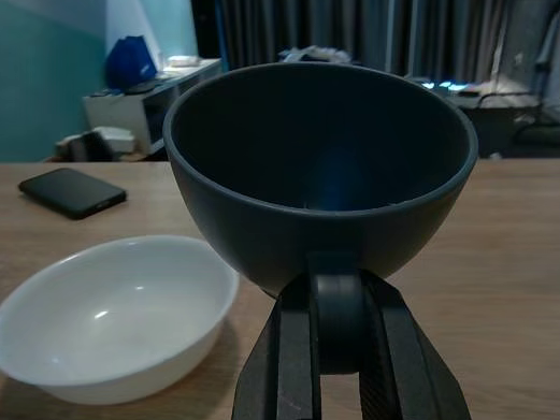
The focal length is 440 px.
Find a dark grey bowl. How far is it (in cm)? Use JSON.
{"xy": [299, 159], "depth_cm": 17.1}
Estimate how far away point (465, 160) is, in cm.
11.1
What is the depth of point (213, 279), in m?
0.294
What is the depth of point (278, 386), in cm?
6.9
